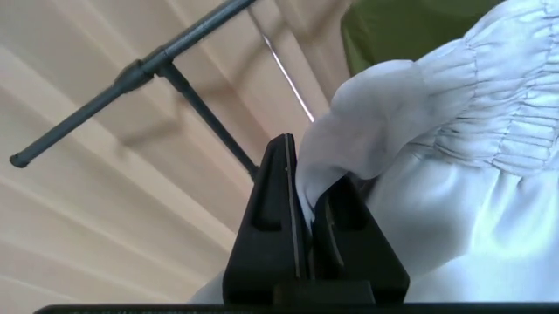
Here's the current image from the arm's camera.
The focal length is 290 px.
Q1. How far apart, point to point, are point (197, 37) and point (60, 86), in mm? Return JSON.
A1. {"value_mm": 345}

Q2. is point (197, 37) further away than 1000 mm from cam
Return JSON.
A2. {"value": false}

Q3. Please verify whether the lens is less than 1000 mm from point (60, 100). Return JSON.
A3. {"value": true}

Q4. I'd like the distance from the camera to point (203, 34). Answer in mm. Return JSON.
A4. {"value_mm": 425}

Q5. what is distance between point (355, 20) and point (141, 176)
Answer in mm. Return JSON.
A5. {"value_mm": 649}

Q6. How far does point (198, 238) lie from the point of view of this shot, in mm? Return JSON.
A6. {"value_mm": 1022}

Q7. Estimate depth: point (60, 86). Answer in mm. Return JSON.
A7. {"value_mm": 570}

Q8. Guess how far point (355, 20) is from the lens. Answer in mm. Return JSON.
A8. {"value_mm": 596}

